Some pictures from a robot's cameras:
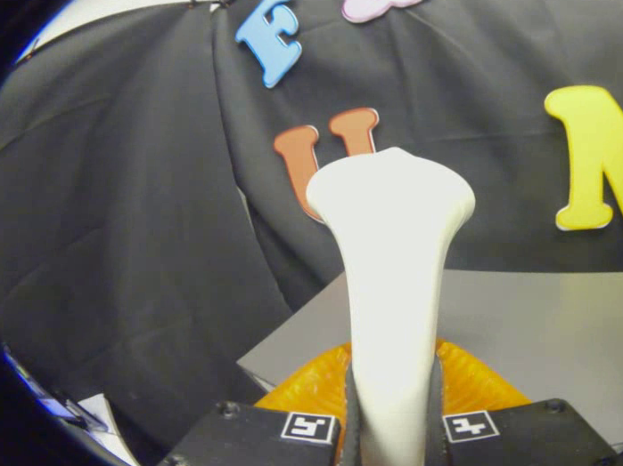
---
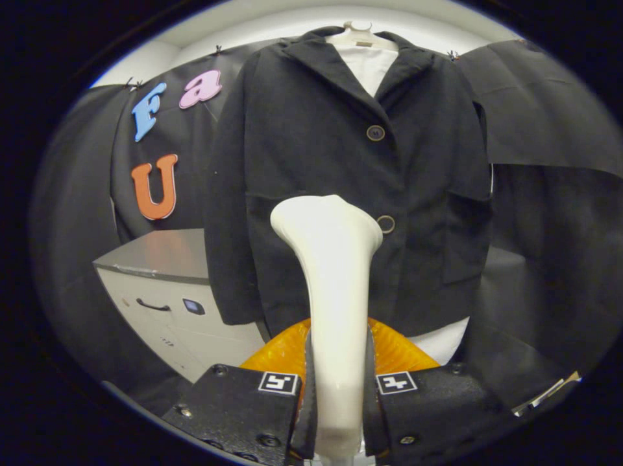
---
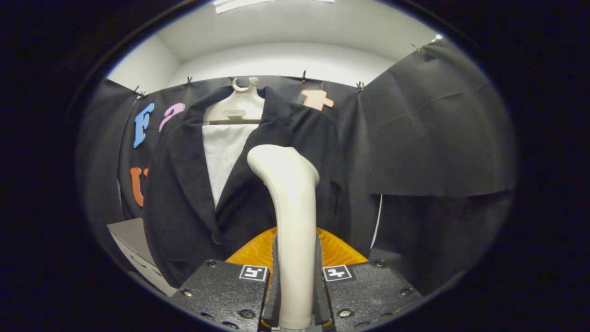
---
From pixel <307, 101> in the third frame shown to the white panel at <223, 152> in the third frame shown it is 28.0 inches.
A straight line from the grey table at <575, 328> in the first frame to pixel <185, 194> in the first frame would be 31.8 inches long.
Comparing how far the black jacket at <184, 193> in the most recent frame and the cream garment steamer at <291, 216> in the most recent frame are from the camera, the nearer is the cream garment steamer.
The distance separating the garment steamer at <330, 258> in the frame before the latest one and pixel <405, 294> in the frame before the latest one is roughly 7.7 inches.
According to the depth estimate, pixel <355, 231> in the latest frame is 27.1 inches from the camera.
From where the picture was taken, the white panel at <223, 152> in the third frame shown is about 8.6 inches away.
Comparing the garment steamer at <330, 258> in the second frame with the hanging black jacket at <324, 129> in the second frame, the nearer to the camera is the garment steamer.
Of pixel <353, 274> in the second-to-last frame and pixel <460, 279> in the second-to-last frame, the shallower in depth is pixel <353, 274> in the second-to-last frame.
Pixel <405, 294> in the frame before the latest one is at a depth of 10.2 inches.
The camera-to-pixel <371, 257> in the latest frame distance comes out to 25.1 inches.
